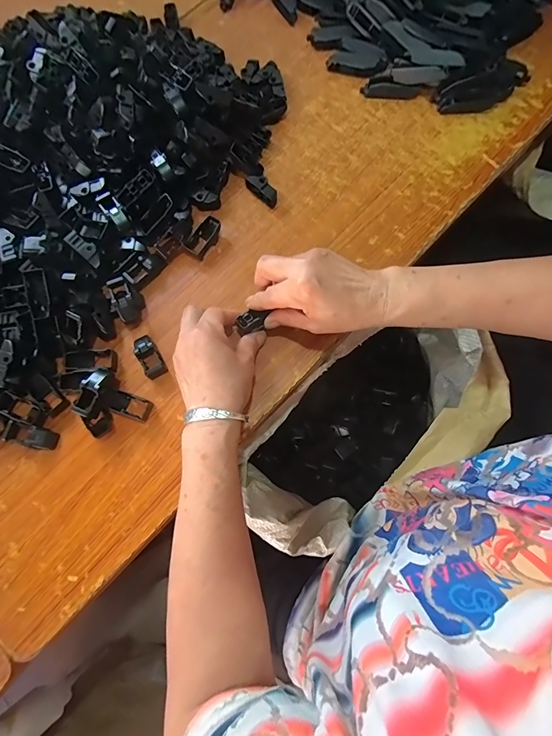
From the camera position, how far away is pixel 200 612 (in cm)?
26.8

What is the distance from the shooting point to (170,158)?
425mm

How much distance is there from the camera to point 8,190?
0.42 meters

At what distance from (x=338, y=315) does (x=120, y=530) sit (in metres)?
0.30

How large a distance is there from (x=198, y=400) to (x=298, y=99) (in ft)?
1.43

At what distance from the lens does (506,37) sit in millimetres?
487

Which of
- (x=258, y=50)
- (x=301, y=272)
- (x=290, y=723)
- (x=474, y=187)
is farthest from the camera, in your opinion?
(x=258, y=50)

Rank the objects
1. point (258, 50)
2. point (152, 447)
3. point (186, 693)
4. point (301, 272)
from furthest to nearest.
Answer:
point (258, 50) → point (152, 447) → point (301, 272) → point (186, 693)

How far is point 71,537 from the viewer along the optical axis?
36.7 centimetres

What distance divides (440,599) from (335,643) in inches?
4.69

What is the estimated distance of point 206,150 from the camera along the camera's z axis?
44.8 centimetres

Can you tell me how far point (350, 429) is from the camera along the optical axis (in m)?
0.50

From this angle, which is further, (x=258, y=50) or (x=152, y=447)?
(x=258, y=50)

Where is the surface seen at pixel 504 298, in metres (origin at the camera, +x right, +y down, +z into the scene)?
(0.192, -0.058, 0.307)

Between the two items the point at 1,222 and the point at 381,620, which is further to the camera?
the point at 1,222

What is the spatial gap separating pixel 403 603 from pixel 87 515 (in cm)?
30.8

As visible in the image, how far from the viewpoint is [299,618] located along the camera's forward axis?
1.342 ft

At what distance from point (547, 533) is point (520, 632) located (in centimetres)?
5.8

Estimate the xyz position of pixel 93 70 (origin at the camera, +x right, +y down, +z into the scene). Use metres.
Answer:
(-0.202, -0.330, 0.406)

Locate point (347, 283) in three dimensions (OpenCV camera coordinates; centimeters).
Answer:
(6.5, -7.7, 33.3)

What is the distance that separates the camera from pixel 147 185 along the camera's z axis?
1.348 feet

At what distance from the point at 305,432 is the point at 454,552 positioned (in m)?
0.29

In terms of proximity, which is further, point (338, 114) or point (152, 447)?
point (338, 114)
